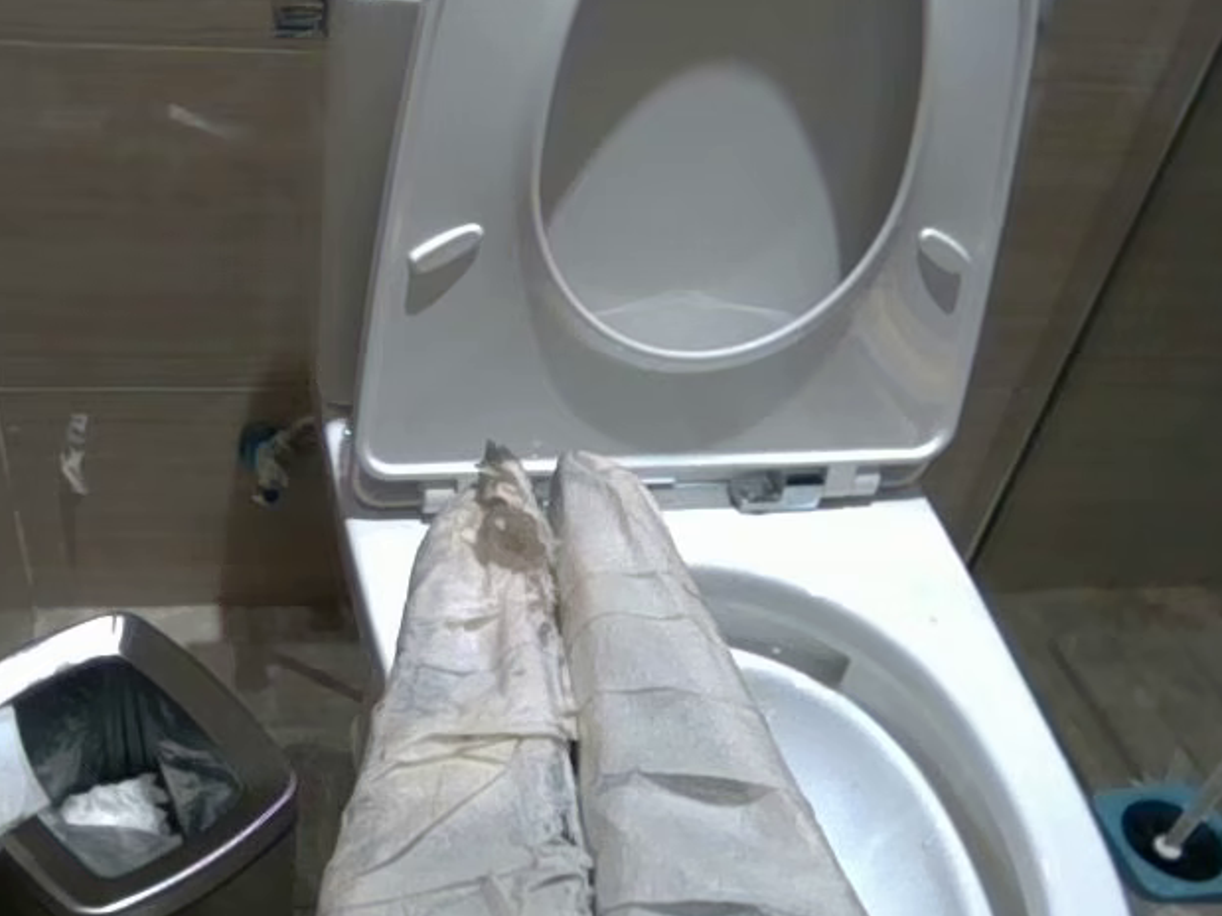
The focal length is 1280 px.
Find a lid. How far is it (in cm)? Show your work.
Position in the image: (709, 117)
Edges: (391, 175), (1009, 175)
Span in the image = 1009 - 391 = 618 px
Actual span ≈ 36.2 cm
Depth = focal length * actual span / span in the image = 1280 * 36.2 / 618 = 75.0 cm
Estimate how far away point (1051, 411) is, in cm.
121.5
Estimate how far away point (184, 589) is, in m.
1.333
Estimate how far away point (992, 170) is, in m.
0.739
